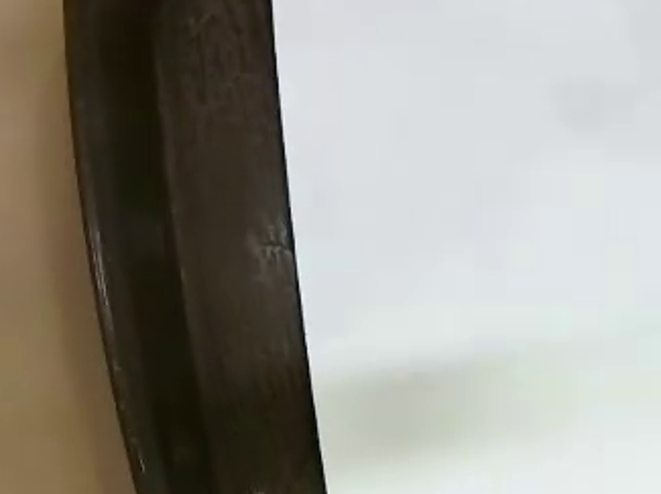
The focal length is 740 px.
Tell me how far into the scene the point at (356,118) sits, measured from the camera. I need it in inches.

7.5

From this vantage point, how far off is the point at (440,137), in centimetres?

19.6

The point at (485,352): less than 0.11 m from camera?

no

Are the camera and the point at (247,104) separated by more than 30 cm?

no

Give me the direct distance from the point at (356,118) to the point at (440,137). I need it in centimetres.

2.4

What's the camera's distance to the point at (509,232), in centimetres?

20.3

